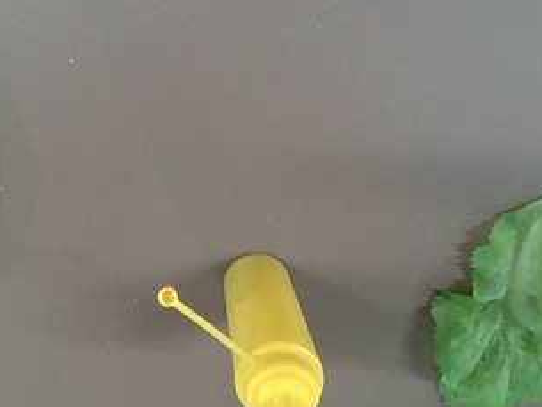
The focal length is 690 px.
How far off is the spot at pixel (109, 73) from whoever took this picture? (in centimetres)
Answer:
45.0 centimetres.
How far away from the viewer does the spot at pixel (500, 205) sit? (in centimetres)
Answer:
50.8 centimetres.
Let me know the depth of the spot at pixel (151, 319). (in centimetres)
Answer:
50.3 centimetres.
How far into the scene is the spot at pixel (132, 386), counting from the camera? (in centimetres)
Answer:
51.7 centimetres.
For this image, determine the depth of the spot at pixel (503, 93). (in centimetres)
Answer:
48.5 centimetres.
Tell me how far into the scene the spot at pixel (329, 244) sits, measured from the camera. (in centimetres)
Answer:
50.2 centimetres.
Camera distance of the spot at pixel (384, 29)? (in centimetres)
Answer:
46.3 centimetres.
